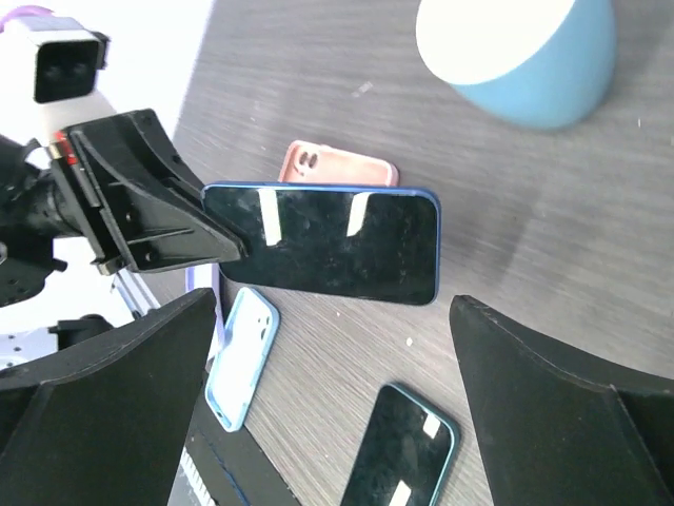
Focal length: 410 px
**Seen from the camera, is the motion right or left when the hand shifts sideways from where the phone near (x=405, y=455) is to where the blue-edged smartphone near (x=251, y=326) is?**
left

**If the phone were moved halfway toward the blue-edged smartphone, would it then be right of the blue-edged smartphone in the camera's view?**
yes

